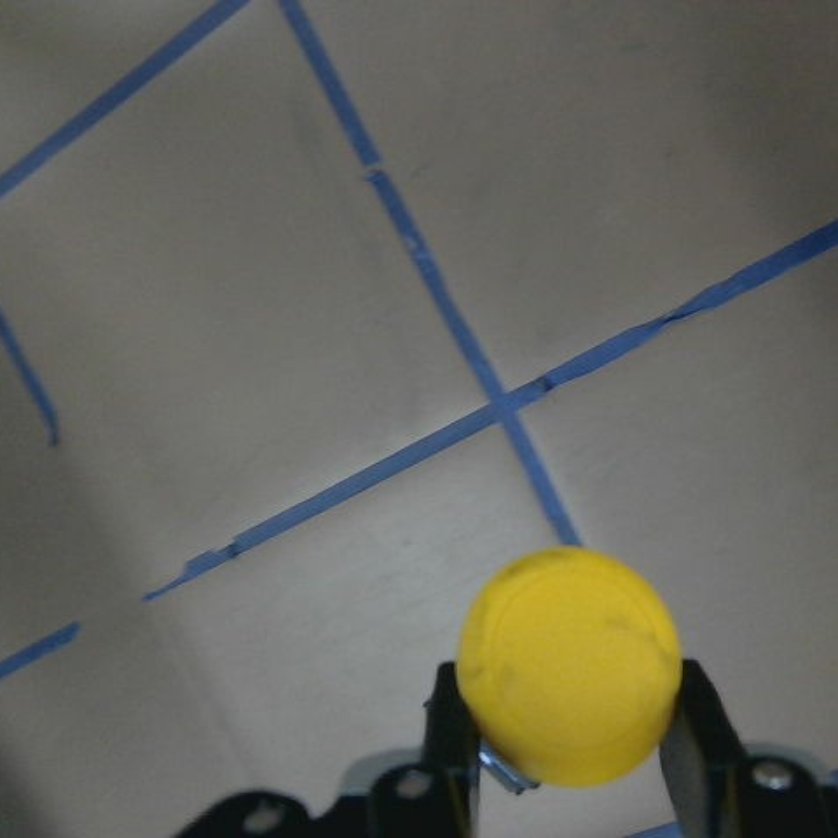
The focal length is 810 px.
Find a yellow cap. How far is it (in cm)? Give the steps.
Pixel: (568, 653)
Opposite edges: (541, 779), (597, 553)
Size in the image = sqrt((597 - 541)^2 + (779 - 553)^2) = 233 px
Actual size: about 4.0 cm
Depth = focal length * actual size / size in the image = 810 * 4.0 / 233 = 13.9 cm
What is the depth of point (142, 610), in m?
0.418
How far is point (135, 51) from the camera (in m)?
0.372
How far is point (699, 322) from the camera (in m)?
0.363
